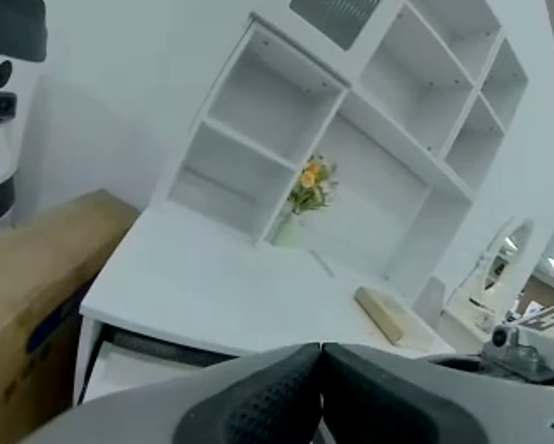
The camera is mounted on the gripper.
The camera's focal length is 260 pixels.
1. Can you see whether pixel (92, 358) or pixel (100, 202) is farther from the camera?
Pixel (100, 202)
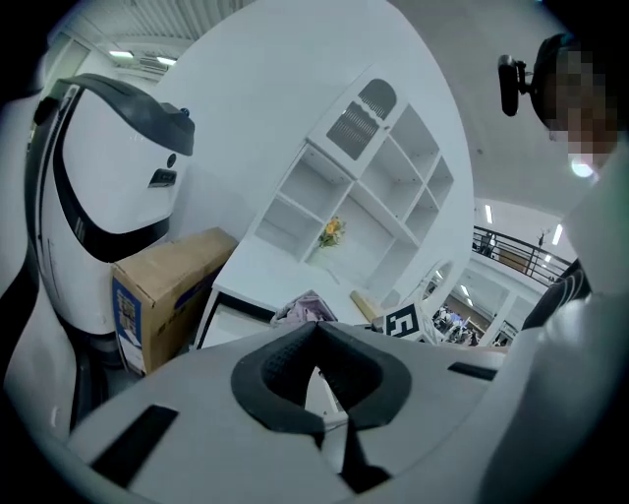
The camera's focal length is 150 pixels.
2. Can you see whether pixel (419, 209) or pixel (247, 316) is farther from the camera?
Pixel (419, 209)
